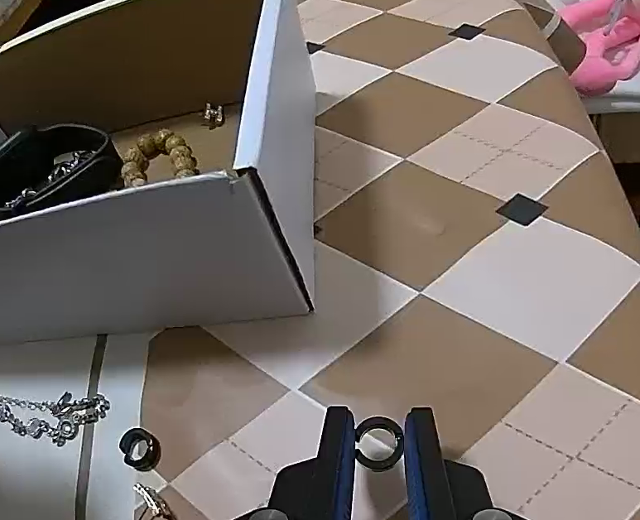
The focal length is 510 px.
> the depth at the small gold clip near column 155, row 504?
14.3cm
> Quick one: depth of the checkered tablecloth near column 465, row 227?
17.5cm
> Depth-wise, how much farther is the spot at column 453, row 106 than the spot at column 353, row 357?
5.3cm
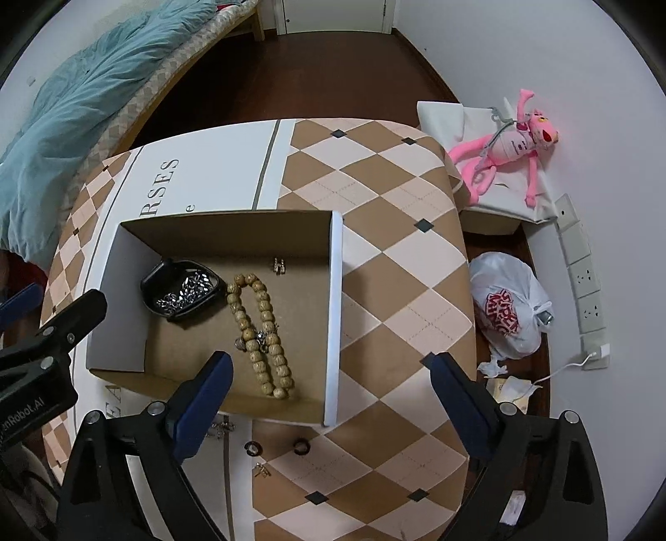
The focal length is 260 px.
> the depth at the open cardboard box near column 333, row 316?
12.7cm
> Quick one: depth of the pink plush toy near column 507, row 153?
50.4cm
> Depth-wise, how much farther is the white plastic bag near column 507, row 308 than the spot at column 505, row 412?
39.4cm
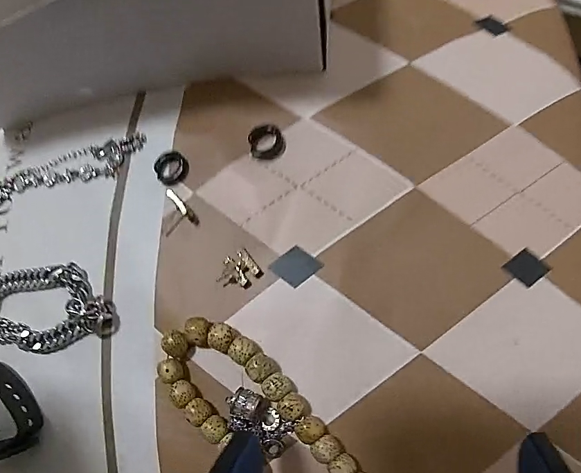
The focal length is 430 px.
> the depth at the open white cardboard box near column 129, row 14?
13.5cm
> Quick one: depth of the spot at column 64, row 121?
18.9cm
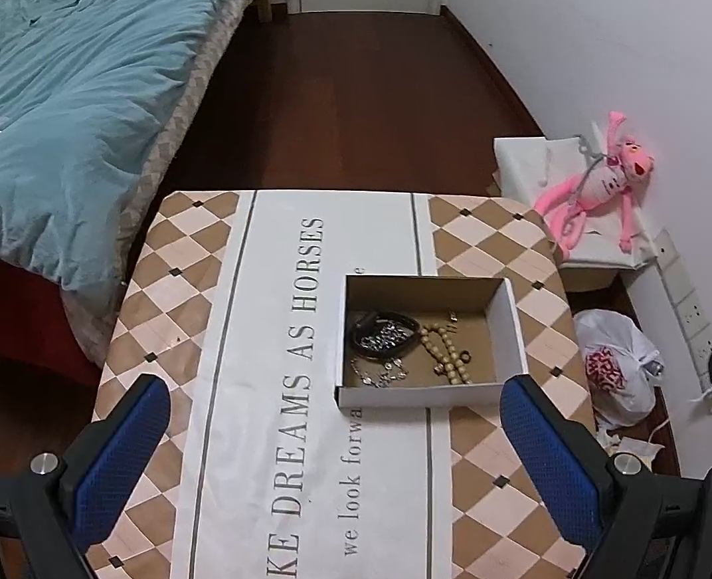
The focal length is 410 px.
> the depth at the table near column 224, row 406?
40.0cm
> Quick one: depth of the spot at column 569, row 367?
43.7cm
